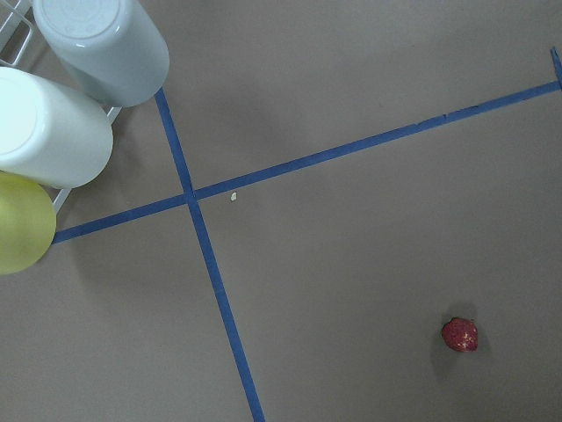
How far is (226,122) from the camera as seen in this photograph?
39.9 centimetres

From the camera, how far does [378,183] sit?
0.404 meters

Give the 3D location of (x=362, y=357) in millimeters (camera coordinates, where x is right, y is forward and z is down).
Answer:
(77, 392, 138)

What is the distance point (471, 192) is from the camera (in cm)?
40.9

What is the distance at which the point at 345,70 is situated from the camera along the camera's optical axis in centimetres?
41.0

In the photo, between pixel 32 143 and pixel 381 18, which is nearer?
pixel 32 143

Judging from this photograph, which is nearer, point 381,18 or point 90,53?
point 90,53

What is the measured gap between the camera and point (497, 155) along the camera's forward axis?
0.413 meters

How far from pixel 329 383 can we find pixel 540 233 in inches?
10.17

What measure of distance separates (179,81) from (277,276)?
21.3 cm

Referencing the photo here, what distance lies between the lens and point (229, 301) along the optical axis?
38.8 cm

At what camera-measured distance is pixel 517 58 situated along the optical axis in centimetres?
42.2

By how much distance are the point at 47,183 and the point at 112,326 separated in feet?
0.513

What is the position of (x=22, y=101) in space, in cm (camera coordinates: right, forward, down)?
(-15.0, 23.6, -6.5)

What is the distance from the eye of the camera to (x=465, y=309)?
0.401 metres

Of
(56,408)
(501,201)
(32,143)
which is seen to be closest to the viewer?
(32,143)

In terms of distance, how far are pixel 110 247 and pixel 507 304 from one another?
389 millimetres

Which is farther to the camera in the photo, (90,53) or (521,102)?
(521,102)

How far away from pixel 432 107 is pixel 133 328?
36.2 centimetres

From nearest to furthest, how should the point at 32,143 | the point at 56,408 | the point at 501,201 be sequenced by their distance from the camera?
the point at 32,143 → the point at 56,408 → the point at 501,201

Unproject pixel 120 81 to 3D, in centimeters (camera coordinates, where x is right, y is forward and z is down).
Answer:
(-11.3, 28.6, -9.2)

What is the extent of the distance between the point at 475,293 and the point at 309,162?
0.208 m

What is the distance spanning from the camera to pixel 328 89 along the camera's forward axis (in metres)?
0.408
